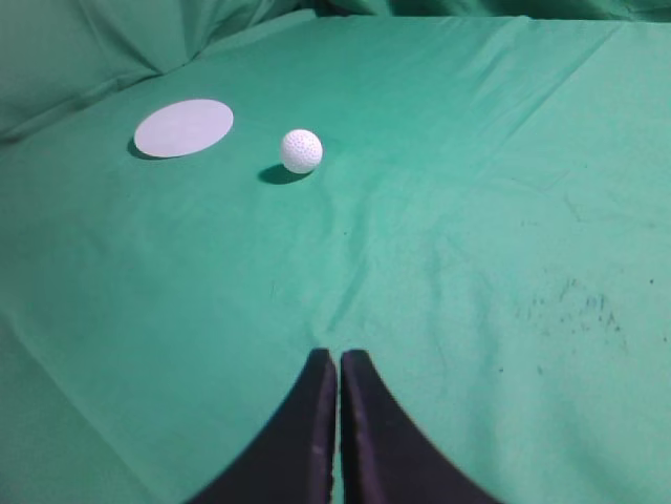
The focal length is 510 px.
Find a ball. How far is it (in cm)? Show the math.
Location: (301, 151)
Endpoints: (301, 129), (301, 173)
Apparent size = 173 - 129 = 44 px
Real size ≈ 4.1 cm
Depth = focal length × real size / apparent size = 510 × 4.1 / 44 = 47.5 cm
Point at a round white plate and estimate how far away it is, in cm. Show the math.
Location: (187, 126)
Endpoints: (134, 140), (232, 115)
Apparent size = √((232 - 134)² + (140 - 115)²) = 101 px
Real size ≈ 12.1 cm
Depth = focal length × real size / apparent size = 510 × 12.1 / 101 = 61.1 cm
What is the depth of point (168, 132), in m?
0.625
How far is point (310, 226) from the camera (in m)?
0.425
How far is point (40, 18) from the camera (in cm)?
68.8
